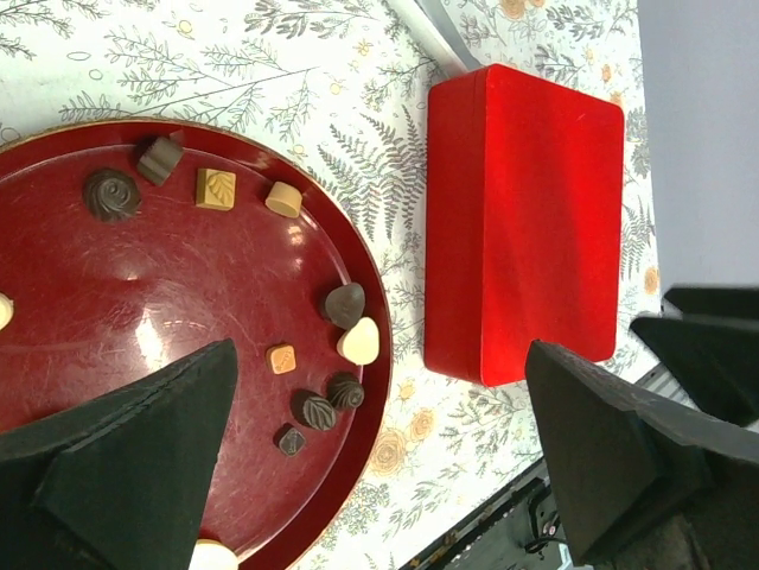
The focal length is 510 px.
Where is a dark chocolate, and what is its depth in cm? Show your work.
Pixel: (110, 195)
Endpoints: (100, 170), (122, 220)
Size in pixels = sqrt((122 - 100)^2 + (220 - 170)^2) = 55 px
Actual size ≈ 2.8 cm
Depth = focal length * actual size / size in pixels = 510 * 2.8 / 55 = 26.0 cm
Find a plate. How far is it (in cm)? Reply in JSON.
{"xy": [132, 290], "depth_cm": 29.6}
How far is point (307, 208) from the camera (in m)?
0.360
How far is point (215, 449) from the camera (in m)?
0.130
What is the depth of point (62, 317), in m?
0.276
